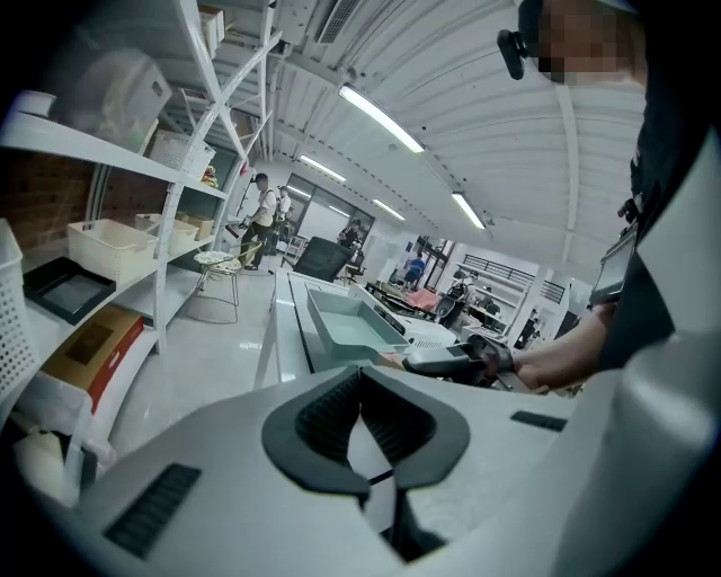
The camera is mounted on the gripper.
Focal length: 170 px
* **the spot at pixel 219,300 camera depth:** 1484 millimetres
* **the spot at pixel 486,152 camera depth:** 1559 millimetres
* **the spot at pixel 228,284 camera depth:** 1862 millimetres
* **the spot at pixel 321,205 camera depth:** 4295 millimetres
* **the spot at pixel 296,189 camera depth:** 4136 millimetres
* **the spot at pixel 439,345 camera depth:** 467 millimetres
